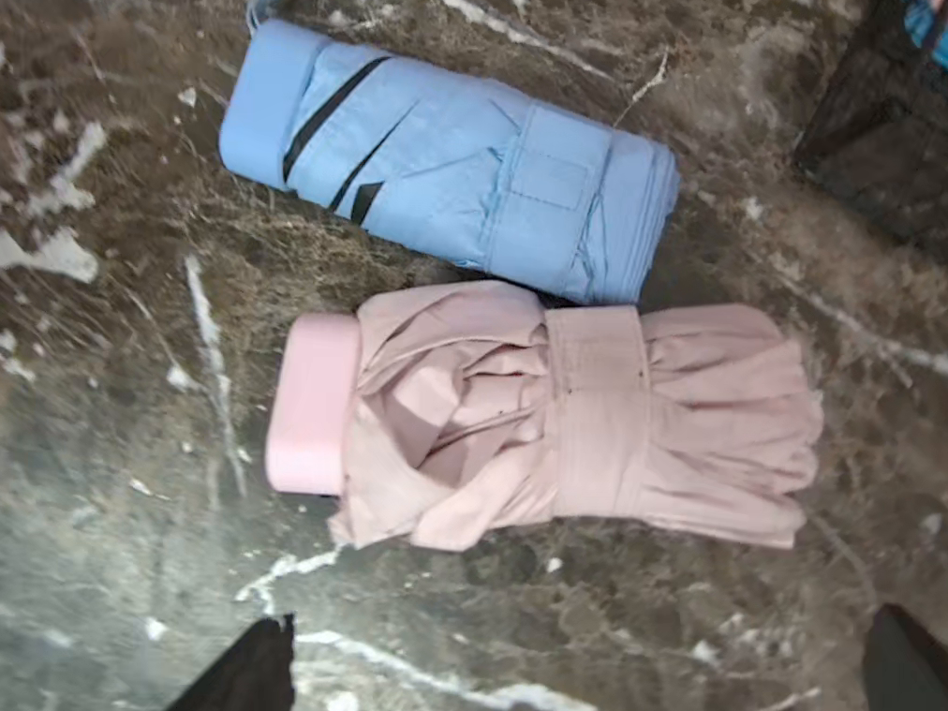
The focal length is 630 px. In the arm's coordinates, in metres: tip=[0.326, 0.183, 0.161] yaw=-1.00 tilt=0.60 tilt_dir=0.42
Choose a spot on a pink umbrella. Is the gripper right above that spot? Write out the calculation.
Pink umbrella: pixel (547, 415)
Going straight down, the gripper lands at: (529, 520)
Offset right in the image ≈ 0.004 m
Offset up in the image ≈ 0.031 m
Image right, in the arm's axes = (cos(yaw), sin(yaw)) = (cos(-1.00), sin(-1.00)) = (0.540, -0.841)
Image up, in the arm's axes = (-sin(yaw), cos(yaw)) = (0.841, 0.540)
Move = offset right · image right + offset up · image up = 0.004 · (0.540, -0.841) + 0.031 · (0.841, 0.540) = (0.028, 0.013) m
New position = tip + move = (0.326, 0.183) + (0.028, 0.013) = (0.354, 0.196) m
Distance to move = √(0.028² + 0.013²) = 0.031 m
Lined up (within 0.02 m)? 0.031 ≥ 0.02, so no
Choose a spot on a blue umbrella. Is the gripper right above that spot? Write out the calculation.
Blue umbrella: pixel (453, 169)
Going straight down, the gripper lands at: (529, 520)
Offset right in the image ≈ -0.026 m
Offset up in the image ≈ 0.105 m
Image right, in the arm's axes = (cos(yaw), sin(yaw)) = (cos(-1.00), sin(-1.00)) = (0.540, -0.841)
Image up, in the arm's axes = (-sin(yaw), cos(yaw)) = (0.841, 0.540)
Move = offset right · image right + offset up · image up = -0.026 · (0.540, -0.841) + 0.105 · (0.841, 0.540) = (0.074, 0.079) m
New position = tip + move = (0.326, 0.183) + (0.074, 0.079) = (0.400, 0.262) m
Distance to move = √(0.074² + 0.079²) = 0.108 m
Lined up (within 0.02 m)? 0.108 ≥ 0.02, so no
